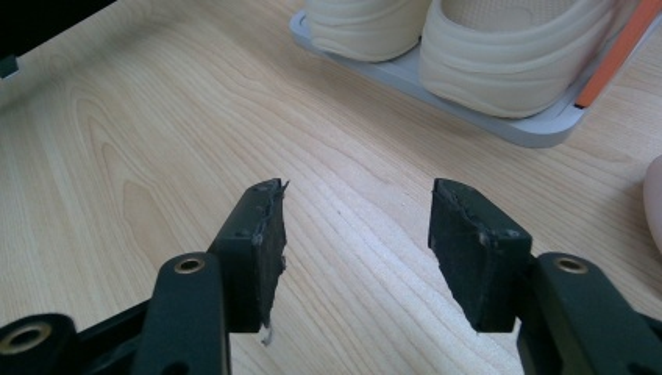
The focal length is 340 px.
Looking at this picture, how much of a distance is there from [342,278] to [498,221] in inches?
4.53

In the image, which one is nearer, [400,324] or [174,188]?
[400,324]

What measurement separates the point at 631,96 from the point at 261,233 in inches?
9.50

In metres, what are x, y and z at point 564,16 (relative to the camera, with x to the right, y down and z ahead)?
(0.109, -0.079, 0.157)

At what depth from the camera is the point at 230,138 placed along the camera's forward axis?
25.6 cm

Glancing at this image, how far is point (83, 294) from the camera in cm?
20.8

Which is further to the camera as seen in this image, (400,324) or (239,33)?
(239,33)

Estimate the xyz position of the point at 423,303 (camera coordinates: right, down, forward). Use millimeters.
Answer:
(45, 56, 163)

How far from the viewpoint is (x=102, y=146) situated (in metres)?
0.284

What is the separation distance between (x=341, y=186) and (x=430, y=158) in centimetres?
5.7

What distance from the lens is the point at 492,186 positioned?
18.9 cm

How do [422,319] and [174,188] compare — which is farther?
[174,188]

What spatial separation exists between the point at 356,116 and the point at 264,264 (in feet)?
0.589

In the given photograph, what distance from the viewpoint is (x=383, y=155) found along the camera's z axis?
0.217 metres

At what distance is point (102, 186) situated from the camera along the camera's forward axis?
0.845 ft

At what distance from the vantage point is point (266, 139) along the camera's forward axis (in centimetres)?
24.6

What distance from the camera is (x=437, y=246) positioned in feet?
0.325
